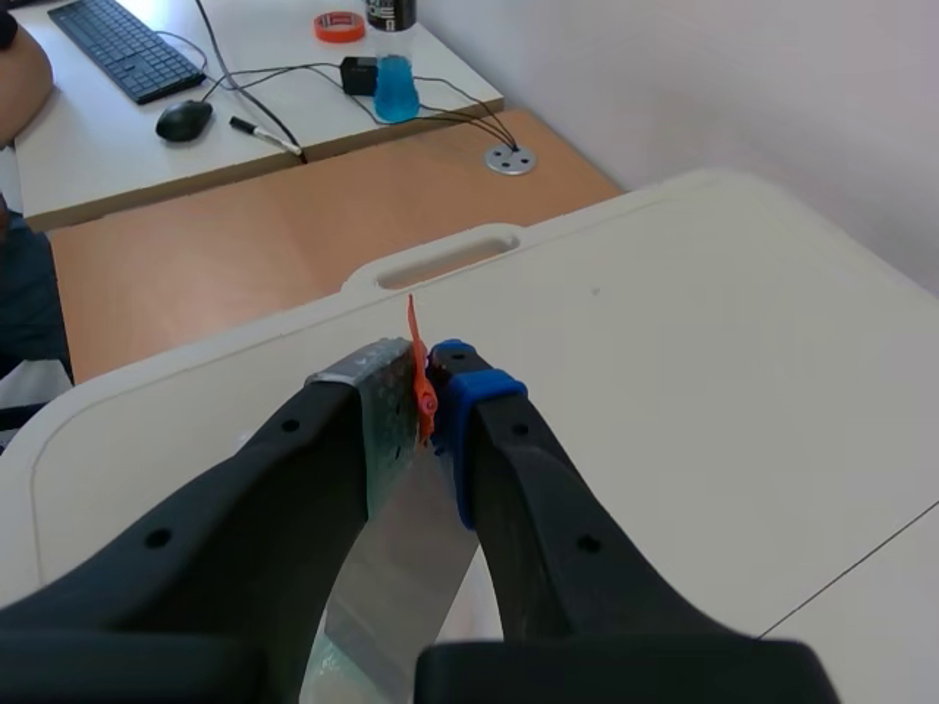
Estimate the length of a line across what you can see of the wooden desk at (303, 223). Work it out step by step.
Physical size ≈ 70.4 cm
Edge pixels: (63, 307), (558, 136)
Size in pixels = √((558 - 63)² + (307 - 136)²) = 524 px
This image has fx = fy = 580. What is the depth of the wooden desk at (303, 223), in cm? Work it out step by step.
Depth = focal length · physical size / size in pixels = 580 · 70.4 / 524 = 77.9 cm
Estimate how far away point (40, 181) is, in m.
0.740
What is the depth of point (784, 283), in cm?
39.1
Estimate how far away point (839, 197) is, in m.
0.557
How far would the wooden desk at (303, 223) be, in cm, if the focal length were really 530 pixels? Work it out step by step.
Depth = focal length · physical size / size in pixels = 530 · 70.4 / 524 = 71.2 cm
